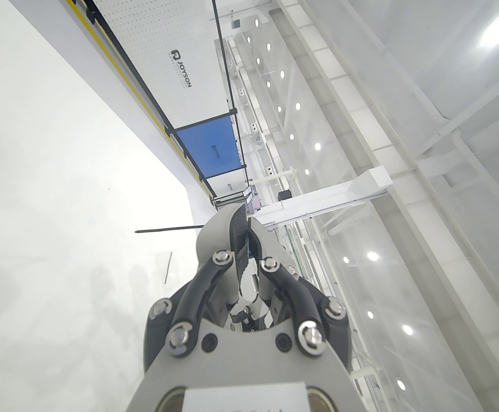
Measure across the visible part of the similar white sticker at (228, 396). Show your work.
Real size ≈ 3.4 cm
Edge pixels: (183, 396), (307, 396)
Size in the image = 307 - 183 = 124 px
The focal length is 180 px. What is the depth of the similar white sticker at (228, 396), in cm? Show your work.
Depth = focal length * real size / size in the image = 180 * 3.4 / 124 = 4.9 cm
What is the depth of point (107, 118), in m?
0.38
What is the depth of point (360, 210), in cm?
348.1
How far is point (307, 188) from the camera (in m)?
4.69
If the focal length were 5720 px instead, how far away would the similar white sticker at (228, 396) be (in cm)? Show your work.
Depth = focal length * real size / size in the image = 5720 * 3.4 / 124 = 156.8 cm
